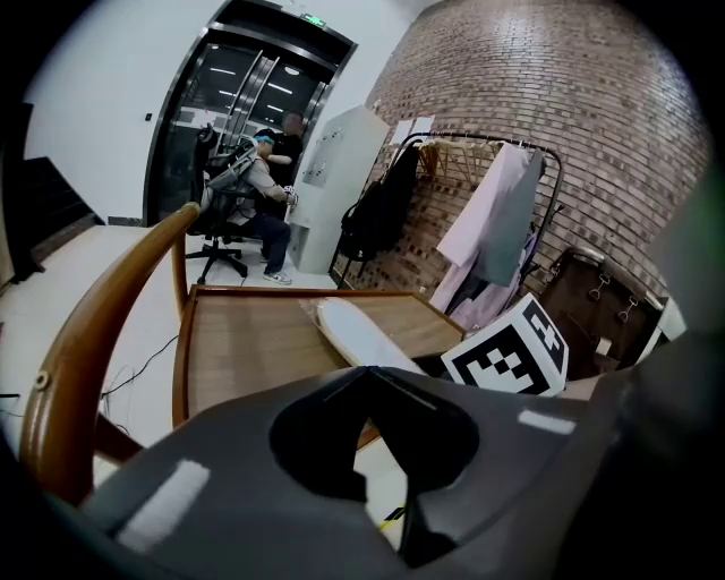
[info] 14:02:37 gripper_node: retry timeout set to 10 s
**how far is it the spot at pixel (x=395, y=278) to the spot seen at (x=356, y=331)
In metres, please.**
around 1.13 m

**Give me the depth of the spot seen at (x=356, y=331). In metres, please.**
around 0.28 m

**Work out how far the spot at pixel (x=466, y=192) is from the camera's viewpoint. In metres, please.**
around 0.93 m

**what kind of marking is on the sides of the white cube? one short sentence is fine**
it has black square markers with a blocky white pattern inside.

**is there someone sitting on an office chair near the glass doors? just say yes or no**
yes

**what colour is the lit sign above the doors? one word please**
green

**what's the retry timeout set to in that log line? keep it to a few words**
10 s

